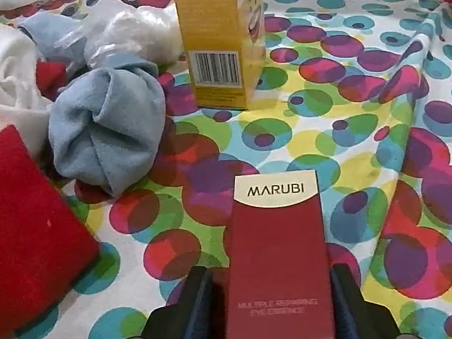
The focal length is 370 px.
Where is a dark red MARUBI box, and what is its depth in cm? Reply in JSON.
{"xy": [279, 262], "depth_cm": 10.2}
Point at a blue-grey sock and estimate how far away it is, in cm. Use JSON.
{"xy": [107, 125], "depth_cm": 13.3}
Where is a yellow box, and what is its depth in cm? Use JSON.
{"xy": [220, 19], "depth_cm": 15.2}
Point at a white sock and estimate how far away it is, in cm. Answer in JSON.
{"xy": [0, 90], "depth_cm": 12.6}
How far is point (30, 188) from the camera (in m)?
0.115
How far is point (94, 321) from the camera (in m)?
0.122
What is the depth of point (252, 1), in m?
0.169
